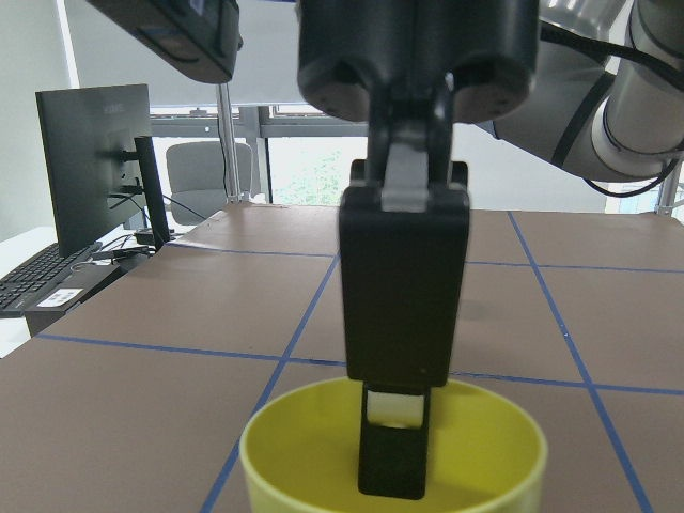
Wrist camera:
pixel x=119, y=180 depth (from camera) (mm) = 1166
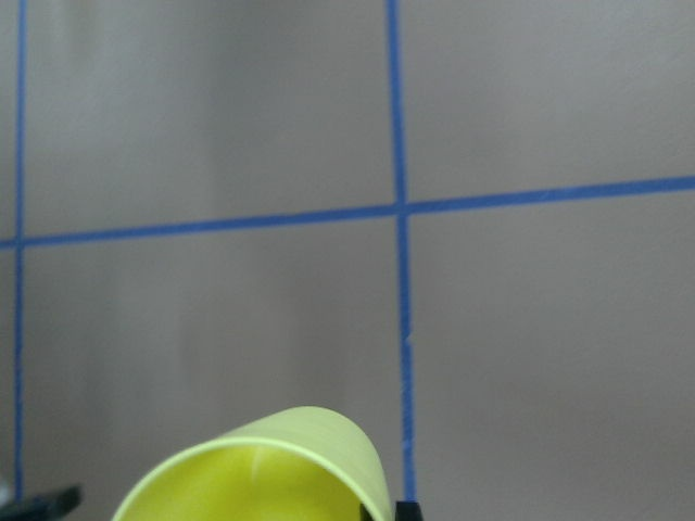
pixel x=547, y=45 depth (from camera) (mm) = 399
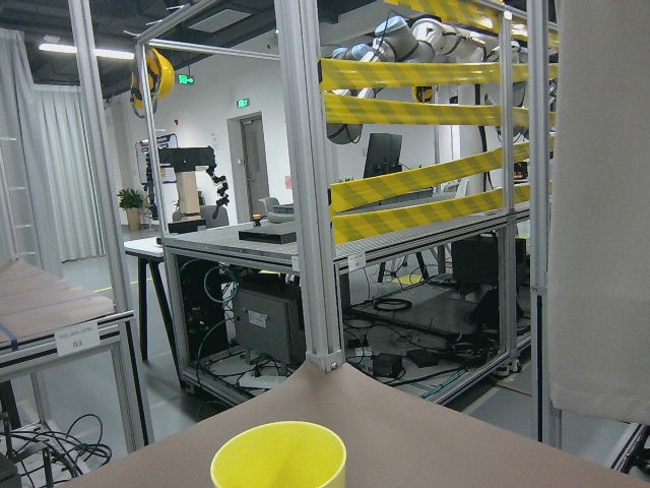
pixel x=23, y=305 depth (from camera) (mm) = 1137
